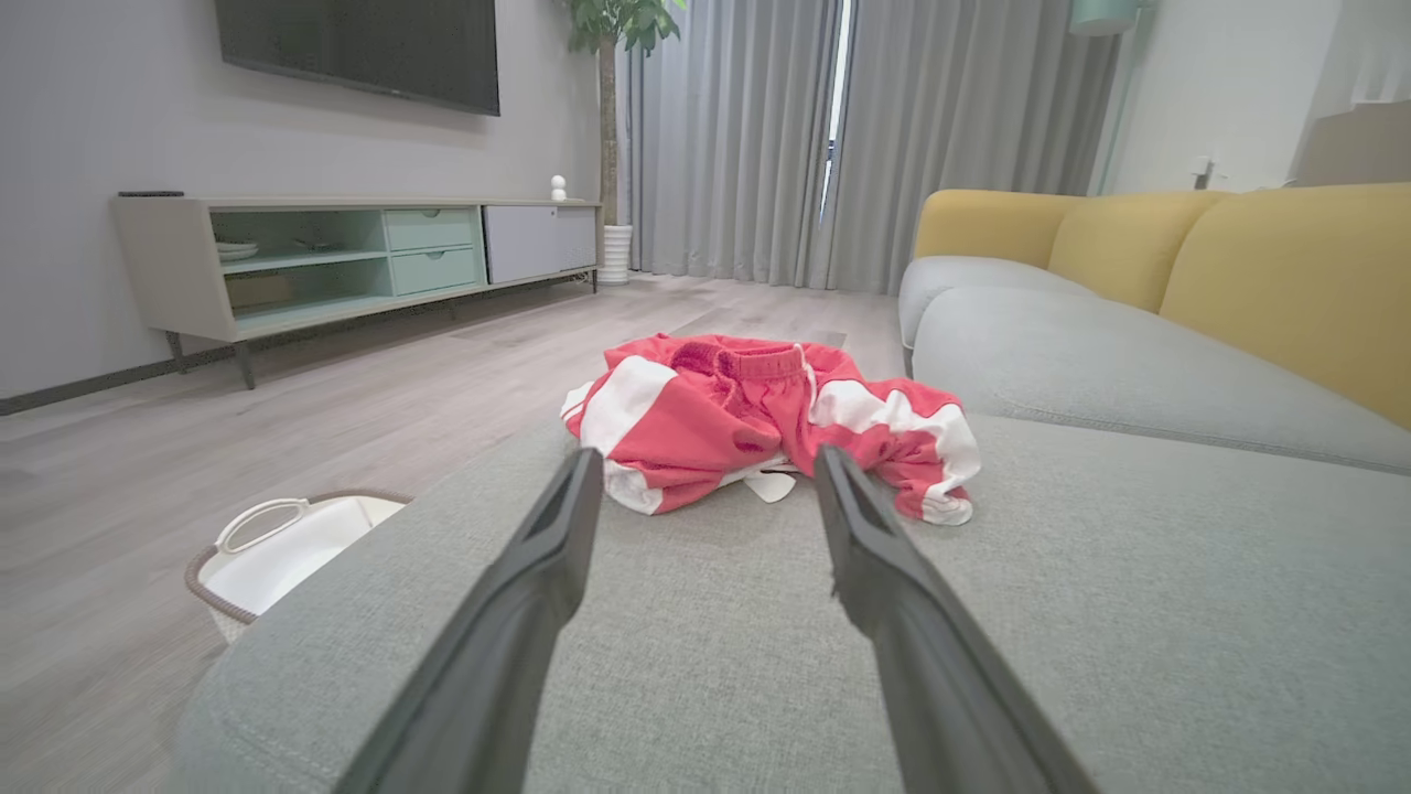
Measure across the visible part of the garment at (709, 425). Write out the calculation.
Actual size ≈ 25.6 cm
Opposite edges: (564, 420), (972, 435)
Size in the image = sqrt((972 - 564)^2 + (435 - 420)^2) = 408 px
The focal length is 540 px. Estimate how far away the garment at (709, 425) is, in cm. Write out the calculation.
Distance from the camera = focal length * actual size / size in the image = 540 * 25.6 / 408 = 33.9 cm
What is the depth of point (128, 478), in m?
1.02
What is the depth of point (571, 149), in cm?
318.3
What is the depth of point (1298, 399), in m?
0.67
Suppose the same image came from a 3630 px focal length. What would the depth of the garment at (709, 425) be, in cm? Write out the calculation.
Distance from the camera = focal length * actual size / size in the image = 3630 * 25.6 / 408 = 227.8 cm
